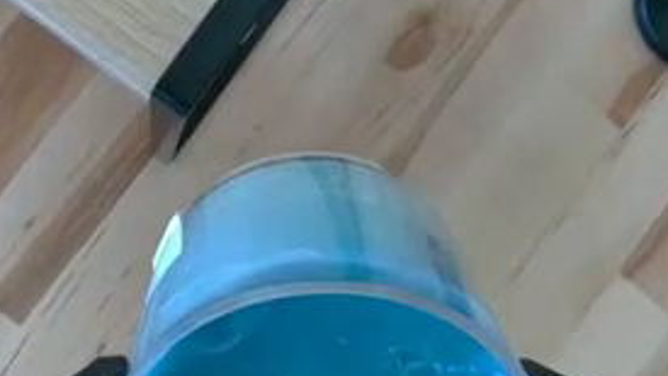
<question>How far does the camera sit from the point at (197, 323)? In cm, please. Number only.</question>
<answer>8.1</answer>
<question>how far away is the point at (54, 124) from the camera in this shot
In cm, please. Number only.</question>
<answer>35.6</answer>
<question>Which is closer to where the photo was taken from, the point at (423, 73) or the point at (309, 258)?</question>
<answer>point at (309, 258)</answer>
